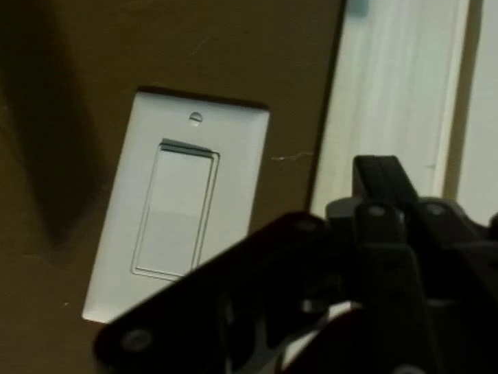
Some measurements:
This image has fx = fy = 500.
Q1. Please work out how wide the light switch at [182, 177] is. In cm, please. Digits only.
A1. 3.3

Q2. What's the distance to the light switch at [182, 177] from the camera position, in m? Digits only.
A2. 0.266

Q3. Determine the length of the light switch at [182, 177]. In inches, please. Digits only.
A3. 2.7

